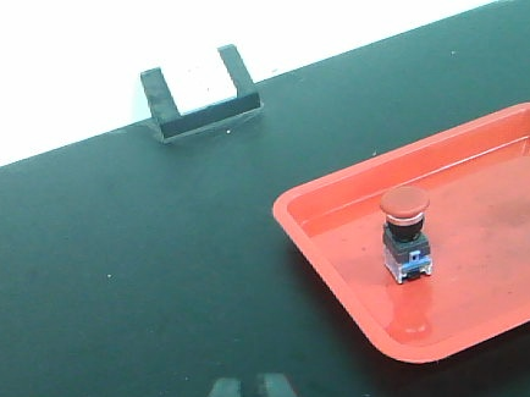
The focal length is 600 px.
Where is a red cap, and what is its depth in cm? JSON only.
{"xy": [403, 202], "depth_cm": 47.7}
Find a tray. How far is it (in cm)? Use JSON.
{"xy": [514, 262], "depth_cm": 50.9}
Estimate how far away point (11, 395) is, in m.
0.51
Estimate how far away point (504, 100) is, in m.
0.73
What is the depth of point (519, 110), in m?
0.64
